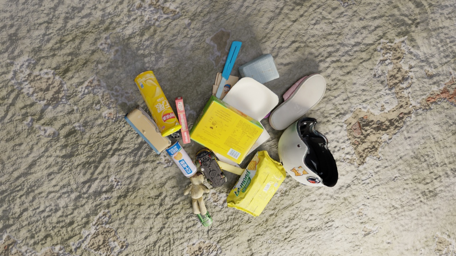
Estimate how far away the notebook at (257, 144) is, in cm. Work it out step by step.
Opposite edges: (220, 160), (266, 129)
Physical size ≈ 20.4 cm
Apparent size = √((266 − 220)² + (160 − 129)²) = 55 px
Focal length ≈ 330 px
Depth = focal length × physical size / apparent size = 330 × 20.4 / 55 = 122.4 cm
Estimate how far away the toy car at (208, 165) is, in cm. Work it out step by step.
Opposite edges: (201, 149), (218, 186)
Physical size ≈ 14.7 cm
Apparent size = √((218 − 201)² + (186 − 149)²) = 41 px
Depth = focal length × physical size / apparent size = 330 × 14.7 / 41 = 118.3 cm
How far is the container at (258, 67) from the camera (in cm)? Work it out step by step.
Opposite edges: (241, 77), (275, 64)
Physical size ≈ 12.9 cm
Apparent size = √((275 − 241)² + (77 − 64)²) = 36 px
Depth = focal length × physical size / apparent size = 330 × 12.9 / 36 = 118.2 cm
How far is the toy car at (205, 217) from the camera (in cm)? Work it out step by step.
Opposite edges: (200, 213), (206, 226)
Physical size ≈ 5.5 cm
Apparent size = √((206 − 200)² + (226 − 213)²) = 14 px
Depth = focal length × physical size / apparent size = 330 × 5.5 / 14 = 129.6 cm
